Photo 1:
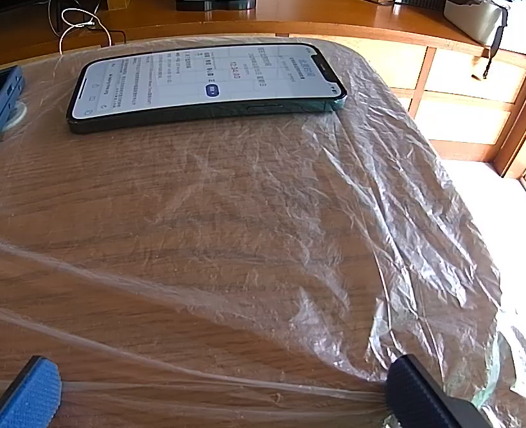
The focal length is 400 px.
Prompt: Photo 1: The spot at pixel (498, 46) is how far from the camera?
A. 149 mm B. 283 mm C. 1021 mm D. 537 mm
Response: C.

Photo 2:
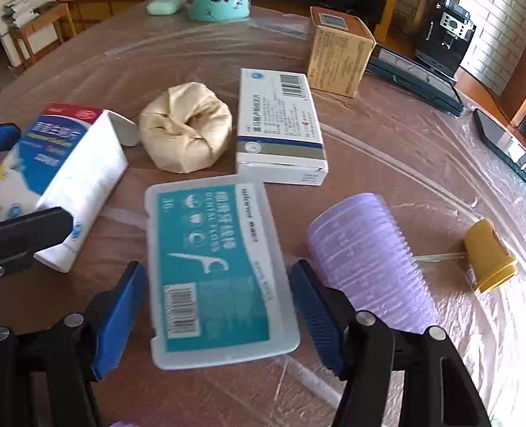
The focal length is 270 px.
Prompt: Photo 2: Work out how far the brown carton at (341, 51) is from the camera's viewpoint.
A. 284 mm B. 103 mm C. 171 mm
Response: C.

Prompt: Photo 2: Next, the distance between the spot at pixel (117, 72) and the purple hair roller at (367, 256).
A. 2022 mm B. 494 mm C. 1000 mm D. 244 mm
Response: D.

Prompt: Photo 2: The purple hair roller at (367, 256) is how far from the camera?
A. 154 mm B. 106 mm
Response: B.

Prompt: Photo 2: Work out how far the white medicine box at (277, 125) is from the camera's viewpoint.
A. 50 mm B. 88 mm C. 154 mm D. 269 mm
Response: C.

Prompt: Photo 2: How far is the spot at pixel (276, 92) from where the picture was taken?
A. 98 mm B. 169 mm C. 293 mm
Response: B.

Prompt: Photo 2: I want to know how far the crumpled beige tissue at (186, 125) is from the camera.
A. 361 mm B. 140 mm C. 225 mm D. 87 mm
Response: B.

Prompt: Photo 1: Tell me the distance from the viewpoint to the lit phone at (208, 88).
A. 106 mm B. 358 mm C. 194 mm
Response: C.

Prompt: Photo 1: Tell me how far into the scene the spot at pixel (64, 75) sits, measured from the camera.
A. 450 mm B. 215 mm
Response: B.

